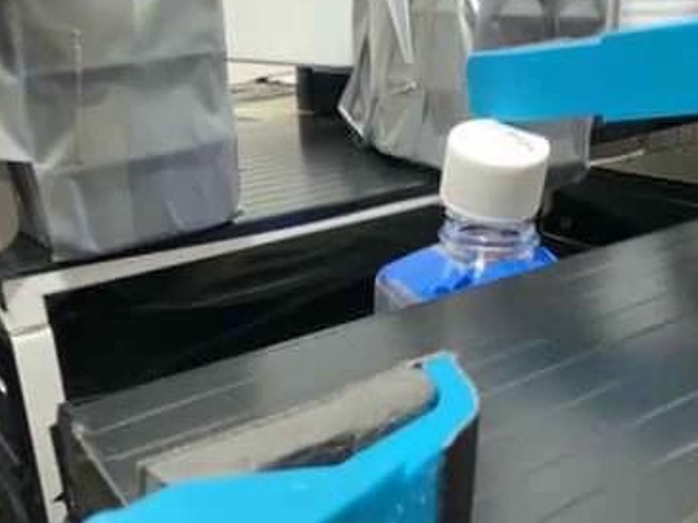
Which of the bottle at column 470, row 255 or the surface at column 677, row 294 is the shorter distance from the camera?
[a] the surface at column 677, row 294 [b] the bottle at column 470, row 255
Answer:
[a]
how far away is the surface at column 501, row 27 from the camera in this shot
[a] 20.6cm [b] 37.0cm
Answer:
[b]
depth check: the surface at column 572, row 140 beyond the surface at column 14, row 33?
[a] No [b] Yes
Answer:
[b]
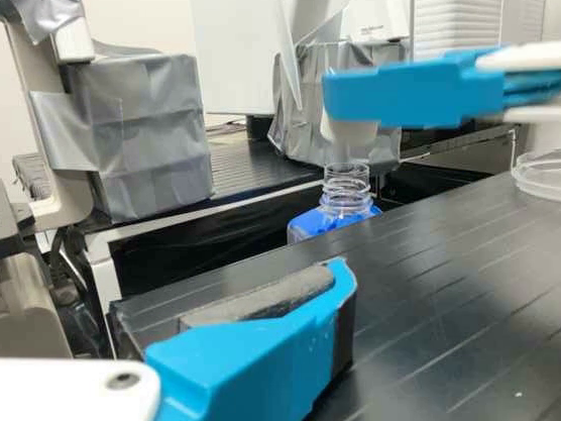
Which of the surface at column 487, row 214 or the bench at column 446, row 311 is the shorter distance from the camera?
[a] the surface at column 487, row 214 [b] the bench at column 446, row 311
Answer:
[b]
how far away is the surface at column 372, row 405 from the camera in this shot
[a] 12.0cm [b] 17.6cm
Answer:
[a]
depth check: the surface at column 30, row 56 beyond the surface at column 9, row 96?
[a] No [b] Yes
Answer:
[a]
